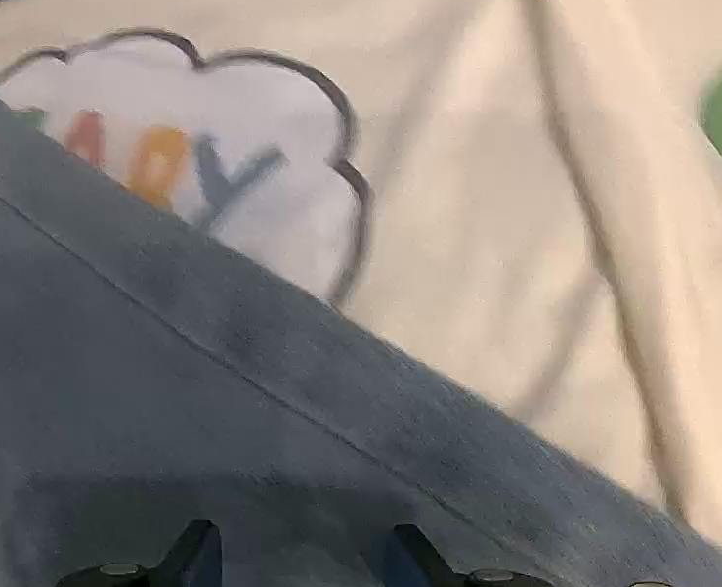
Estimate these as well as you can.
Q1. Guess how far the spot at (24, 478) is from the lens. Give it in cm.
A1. Approx. 19.7 cm.

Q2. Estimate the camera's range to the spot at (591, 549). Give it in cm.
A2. Approx. 14.2 cm.

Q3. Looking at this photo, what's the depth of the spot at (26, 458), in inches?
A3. Approx. 7.9 in.

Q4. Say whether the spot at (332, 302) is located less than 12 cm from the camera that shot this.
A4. No.

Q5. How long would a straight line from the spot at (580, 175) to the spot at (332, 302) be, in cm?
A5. Approx. 7.3 cm.

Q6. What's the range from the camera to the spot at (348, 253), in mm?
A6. Approx. 193 mm.

